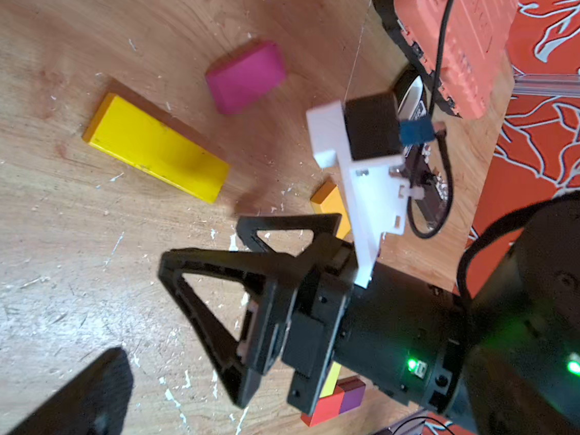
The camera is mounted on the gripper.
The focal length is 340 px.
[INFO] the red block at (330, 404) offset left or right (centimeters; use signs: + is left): -4.1
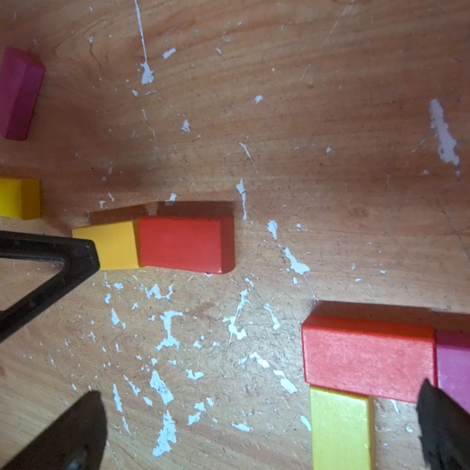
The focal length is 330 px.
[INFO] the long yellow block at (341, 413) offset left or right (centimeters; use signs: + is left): -3.7
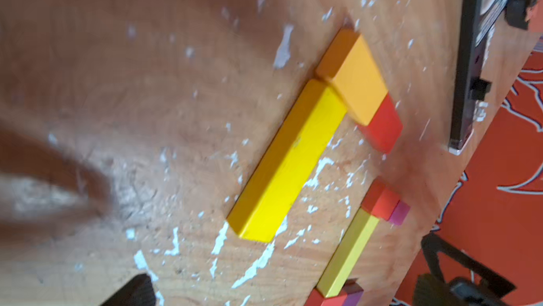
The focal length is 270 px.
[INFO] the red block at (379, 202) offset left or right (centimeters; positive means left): -9.7
